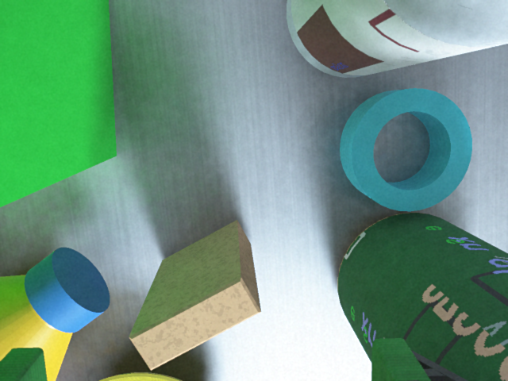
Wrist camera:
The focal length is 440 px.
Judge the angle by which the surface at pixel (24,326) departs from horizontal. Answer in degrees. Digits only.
31
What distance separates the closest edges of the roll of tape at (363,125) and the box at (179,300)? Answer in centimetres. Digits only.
5
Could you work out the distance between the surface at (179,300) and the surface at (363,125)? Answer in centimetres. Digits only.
10
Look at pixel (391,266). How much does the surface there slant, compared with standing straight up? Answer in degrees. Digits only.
0
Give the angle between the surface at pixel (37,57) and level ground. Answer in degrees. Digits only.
90
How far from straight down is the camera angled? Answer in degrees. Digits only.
11
